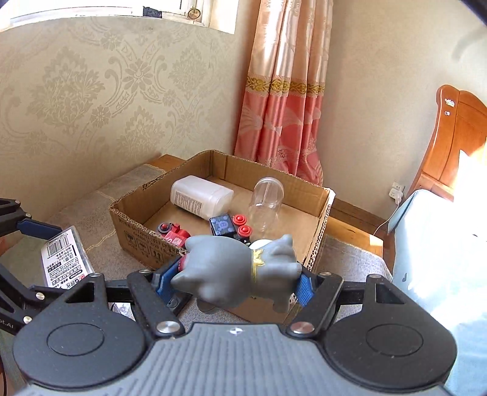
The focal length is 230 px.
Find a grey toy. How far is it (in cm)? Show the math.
Position in the image: (234, 271)
Endpoints: (182, 269), (301, 274)
Size in pixels = √((301 - 182)² + (274 - 269)²) = 119 px
True size ≈ 6.0 cm
Distance from the camera = focal length × true size / size in pixels = 230 × 6.0 / 119 = 11.6 cm
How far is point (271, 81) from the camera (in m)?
0.725
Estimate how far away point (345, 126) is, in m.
1.150
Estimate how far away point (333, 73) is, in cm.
102.8
